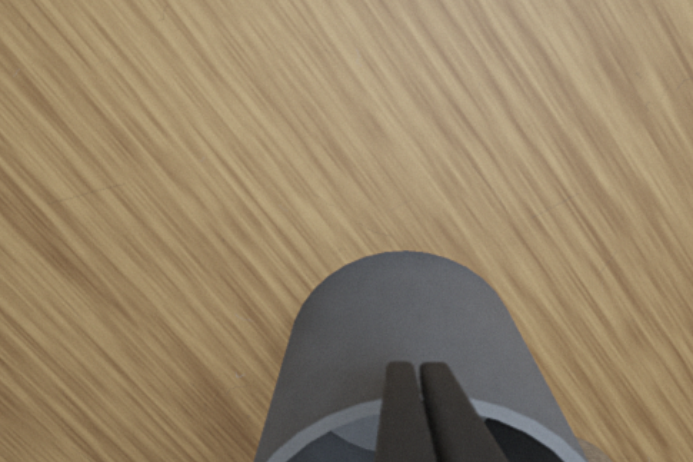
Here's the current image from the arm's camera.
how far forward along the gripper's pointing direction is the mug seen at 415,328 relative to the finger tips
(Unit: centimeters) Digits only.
3.0
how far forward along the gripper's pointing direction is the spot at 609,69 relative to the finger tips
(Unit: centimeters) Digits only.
8.4
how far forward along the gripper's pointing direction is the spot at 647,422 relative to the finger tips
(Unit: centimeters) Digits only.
8.2
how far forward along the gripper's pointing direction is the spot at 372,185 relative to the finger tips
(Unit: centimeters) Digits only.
8.4
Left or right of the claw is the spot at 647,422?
right
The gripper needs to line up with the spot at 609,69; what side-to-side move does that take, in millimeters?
right: 62
